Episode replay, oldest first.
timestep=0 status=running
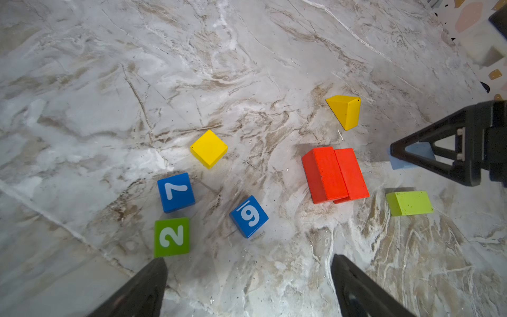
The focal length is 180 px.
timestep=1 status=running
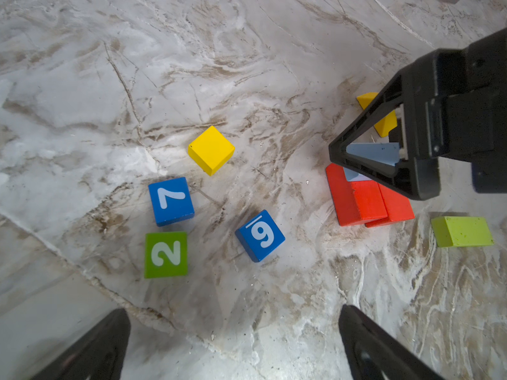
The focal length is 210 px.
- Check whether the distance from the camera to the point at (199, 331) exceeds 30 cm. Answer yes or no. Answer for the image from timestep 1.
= No
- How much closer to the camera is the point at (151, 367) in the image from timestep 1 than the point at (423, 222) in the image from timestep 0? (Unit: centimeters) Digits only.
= 12.4
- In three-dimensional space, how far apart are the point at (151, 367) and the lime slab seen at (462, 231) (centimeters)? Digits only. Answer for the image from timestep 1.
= 32.0
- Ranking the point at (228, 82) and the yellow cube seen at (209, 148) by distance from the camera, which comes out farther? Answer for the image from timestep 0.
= point at (228, 82)
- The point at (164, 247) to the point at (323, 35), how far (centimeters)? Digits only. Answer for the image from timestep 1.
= 32.7
